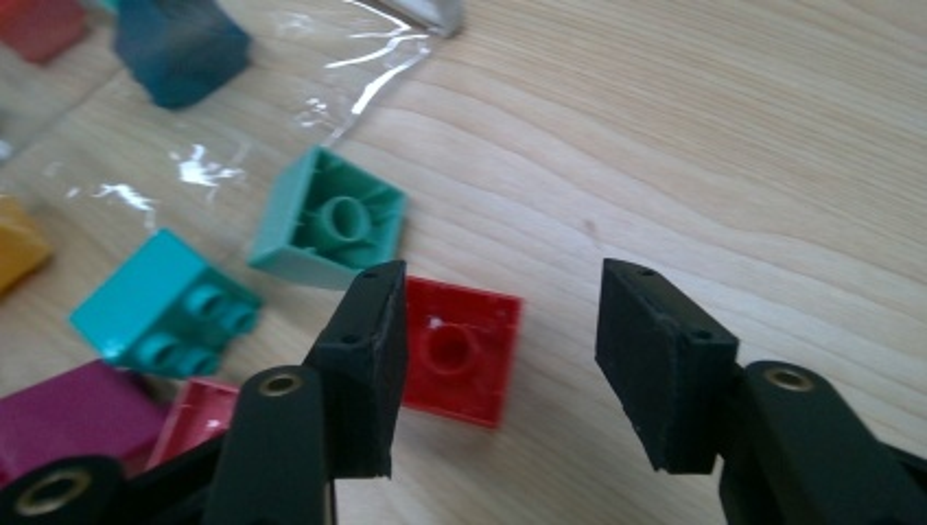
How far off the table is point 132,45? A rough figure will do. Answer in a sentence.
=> It's 2 cm up.
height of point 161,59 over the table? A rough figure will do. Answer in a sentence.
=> It's 2 cm up.
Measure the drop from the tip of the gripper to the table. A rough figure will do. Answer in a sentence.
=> I'd estimate 3 cm.
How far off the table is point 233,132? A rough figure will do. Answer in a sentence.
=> Its height is 0 cm.
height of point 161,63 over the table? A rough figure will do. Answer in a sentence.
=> It's 2 cm up.
